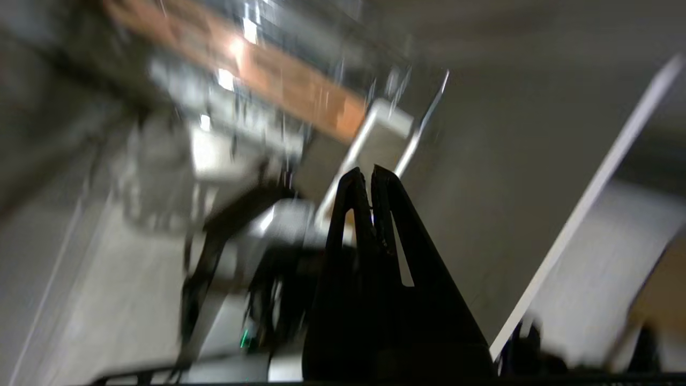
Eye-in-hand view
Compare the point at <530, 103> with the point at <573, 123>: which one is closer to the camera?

The point at <573, 123>

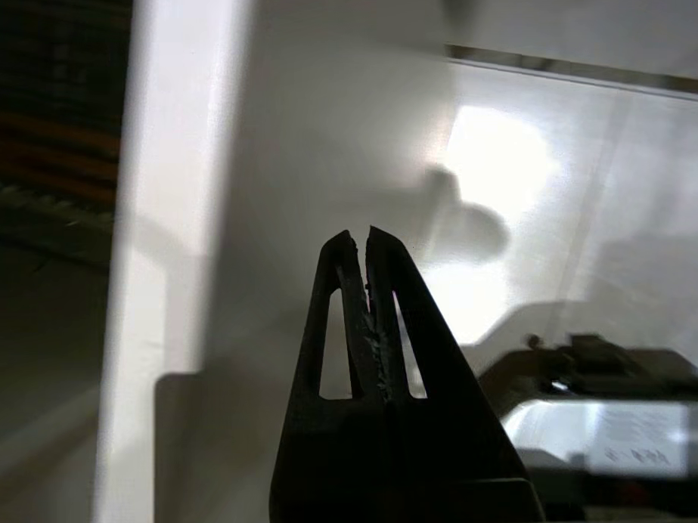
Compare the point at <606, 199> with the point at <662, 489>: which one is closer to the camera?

The point at <662, 489>

